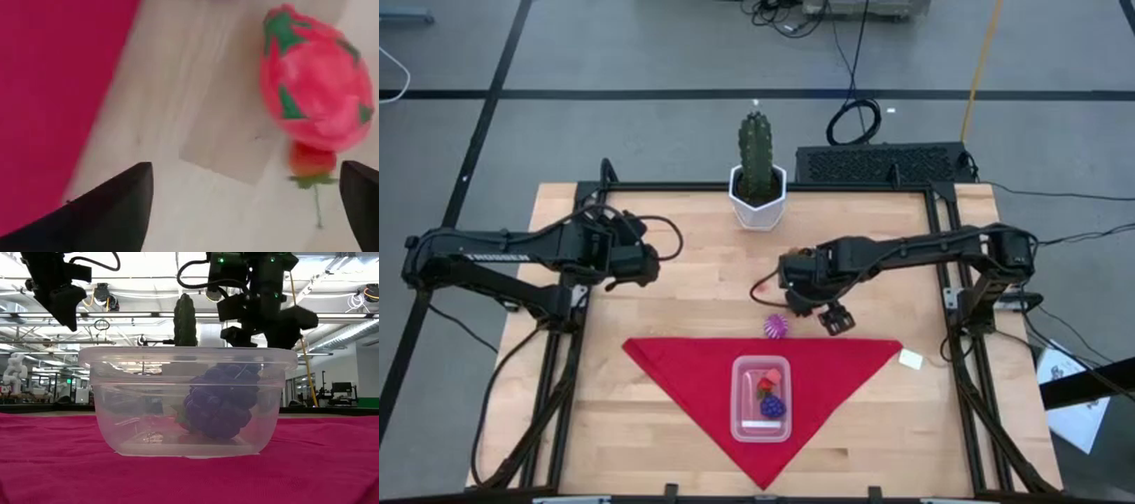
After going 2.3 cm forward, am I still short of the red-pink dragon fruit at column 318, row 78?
Yes
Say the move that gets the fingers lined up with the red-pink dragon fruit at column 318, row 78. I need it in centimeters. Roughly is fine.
To face the red-pink dragon fruit at column 318, row 78 head-on, the hand should translate 3 cm right and 2 cm up.
